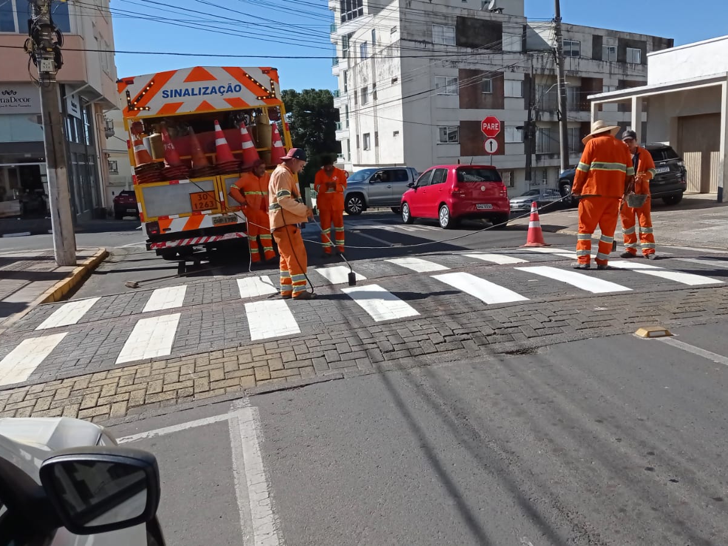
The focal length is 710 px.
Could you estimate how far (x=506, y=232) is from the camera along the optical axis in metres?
17.4

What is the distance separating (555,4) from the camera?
24.6 m

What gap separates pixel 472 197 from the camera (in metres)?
17.9

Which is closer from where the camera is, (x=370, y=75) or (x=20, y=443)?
(x=20, y=443)

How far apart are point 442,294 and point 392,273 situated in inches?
79.0

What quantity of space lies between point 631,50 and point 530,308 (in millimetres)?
53113

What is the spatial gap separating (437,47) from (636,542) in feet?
149

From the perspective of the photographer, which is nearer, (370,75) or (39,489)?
(39,489)

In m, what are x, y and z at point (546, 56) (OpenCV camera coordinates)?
(12.76, -15.14, 48.68)

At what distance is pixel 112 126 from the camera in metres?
48.2

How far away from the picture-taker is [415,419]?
15.8ft

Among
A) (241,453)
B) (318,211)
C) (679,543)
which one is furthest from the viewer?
(318,211)

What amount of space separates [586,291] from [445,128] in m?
39.6

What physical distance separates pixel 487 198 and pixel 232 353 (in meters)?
12.5

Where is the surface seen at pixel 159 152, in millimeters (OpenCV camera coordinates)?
(-3588, -2135, 12744)

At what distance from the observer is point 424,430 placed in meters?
4.64

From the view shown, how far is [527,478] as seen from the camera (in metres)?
3.85

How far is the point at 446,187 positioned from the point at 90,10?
2120 centimetres

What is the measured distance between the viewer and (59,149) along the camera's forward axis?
13.7 m

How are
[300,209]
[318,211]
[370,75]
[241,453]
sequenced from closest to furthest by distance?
[241,453], [300,209], [318,211], [370,75]

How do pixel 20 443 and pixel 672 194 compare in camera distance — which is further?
pixel 672 194

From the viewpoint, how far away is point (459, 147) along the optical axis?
46.9 m

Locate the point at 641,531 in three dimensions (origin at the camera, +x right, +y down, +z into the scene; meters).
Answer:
(1.31, 1.22, 3.25)
